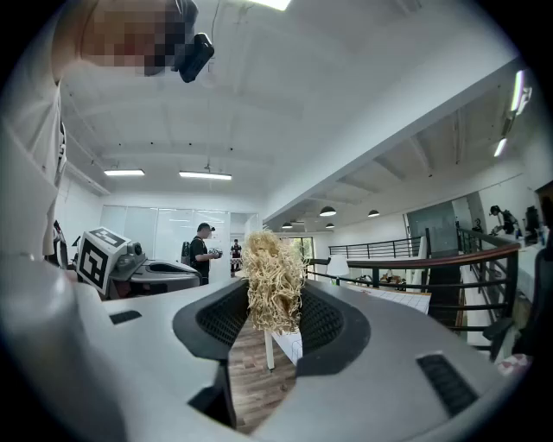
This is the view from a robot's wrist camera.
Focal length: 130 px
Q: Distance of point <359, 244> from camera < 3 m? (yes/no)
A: no
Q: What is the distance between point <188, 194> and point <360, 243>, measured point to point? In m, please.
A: 7.57 m
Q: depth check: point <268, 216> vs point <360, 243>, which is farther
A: point <360, 243>
